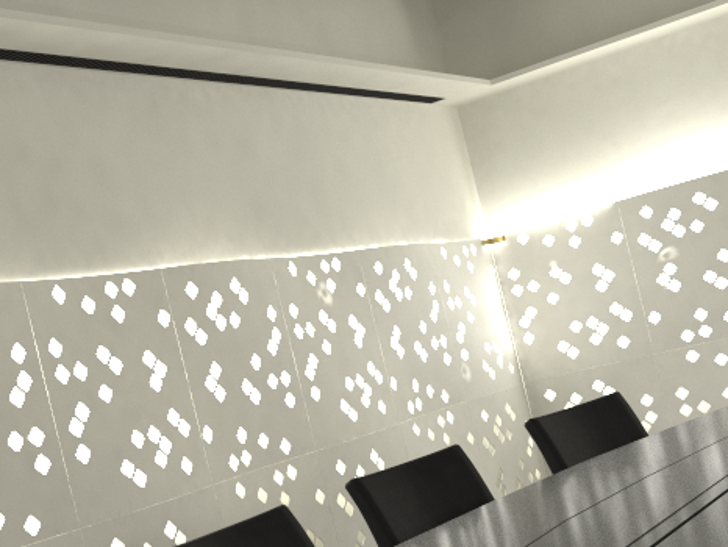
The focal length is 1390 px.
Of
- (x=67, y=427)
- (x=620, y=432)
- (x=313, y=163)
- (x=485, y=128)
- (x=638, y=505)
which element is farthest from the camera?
(x=485, y=128)

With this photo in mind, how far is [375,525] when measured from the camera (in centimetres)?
299

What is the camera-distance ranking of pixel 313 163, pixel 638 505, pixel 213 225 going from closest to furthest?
1. pixel 638 505
2. pixel 213 225
3. pixel 313 163

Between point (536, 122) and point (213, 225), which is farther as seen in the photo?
point (536, 122)

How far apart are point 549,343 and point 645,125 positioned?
993mm

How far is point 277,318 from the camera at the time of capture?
451 centimetres

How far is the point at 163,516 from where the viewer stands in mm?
3740

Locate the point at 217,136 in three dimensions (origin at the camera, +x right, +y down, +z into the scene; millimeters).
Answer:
(-482, -448, 4586)

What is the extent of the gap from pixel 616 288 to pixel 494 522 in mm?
3459

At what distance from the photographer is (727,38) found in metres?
5.74

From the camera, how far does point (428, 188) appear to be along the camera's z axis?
5.87 metres

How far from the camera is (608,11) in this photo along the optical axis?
235 inches

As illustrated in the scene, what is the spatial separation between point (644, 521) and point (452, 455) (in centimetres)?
118

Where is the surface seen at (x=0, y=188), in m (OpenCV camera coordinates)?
(-0.96, -0.22, 3.63)

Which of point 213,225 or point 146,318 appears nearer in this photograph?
point 146,318

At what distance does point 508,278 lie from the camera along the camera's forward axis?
610cm

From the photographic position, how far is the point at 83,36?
3.72 m

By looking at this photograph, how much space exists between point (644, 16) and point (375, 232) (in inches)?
60.0

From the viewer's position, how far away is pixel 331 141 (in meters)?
5.25

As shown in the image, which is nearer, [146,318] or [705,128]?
[146,318]

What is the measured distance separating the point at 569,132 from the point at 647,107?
35 centimetres

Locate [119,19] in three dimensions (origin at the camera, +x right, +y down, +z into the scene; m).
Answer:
(-0.75, -0.77, 4.27)

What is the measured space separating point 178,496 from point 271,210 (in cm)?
127
